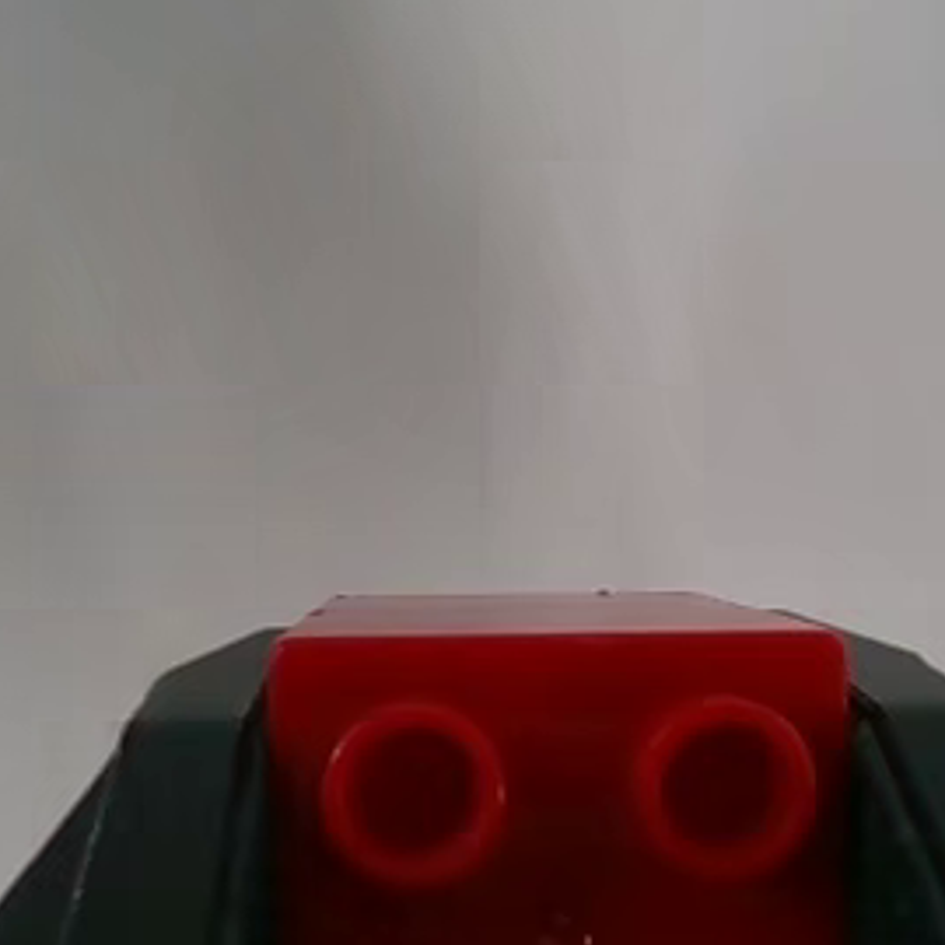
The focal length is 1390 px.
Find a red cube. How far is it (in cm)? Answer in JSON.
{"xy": [561, 806], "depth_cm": 7.4}
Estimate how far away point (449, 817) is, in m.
0.073
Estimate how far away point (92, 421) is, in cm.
17.4
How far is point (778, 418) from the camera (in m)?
0.176
